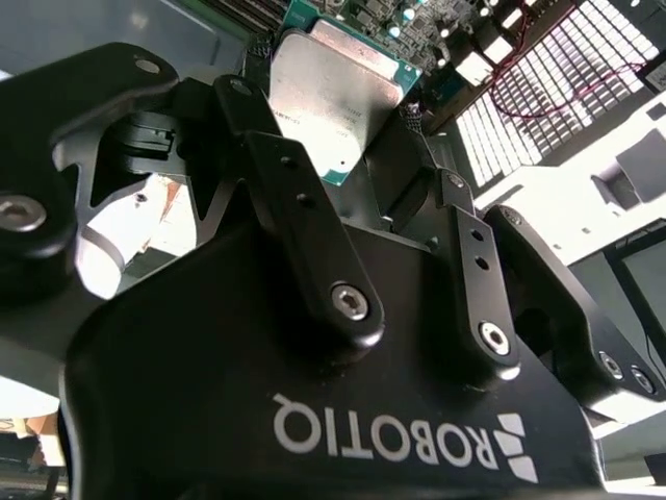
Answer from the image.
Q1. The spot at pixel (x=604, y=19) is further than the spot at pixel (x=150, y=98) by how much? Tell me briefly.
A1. About 0.133 m.

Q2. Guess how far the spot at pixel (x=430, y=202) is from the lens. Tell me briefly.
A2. The depth is 0.123 m.

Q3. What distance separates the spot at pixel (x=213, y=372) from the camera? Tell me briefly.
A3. About 0.061 m from the camera.

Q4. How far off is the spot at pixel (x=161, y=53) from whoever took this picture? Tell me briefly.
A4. About 0.302 m from the camera.

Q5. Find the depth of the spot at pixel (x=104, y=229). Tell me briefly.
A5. I'd say 0.413 m.

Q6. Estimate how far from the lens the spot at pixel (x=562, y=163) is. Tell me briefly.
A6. It's 0.209 m away.

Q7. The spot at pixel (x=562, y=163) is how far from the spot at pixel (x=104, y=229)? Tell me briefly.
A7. That's roughly 0.403 m.

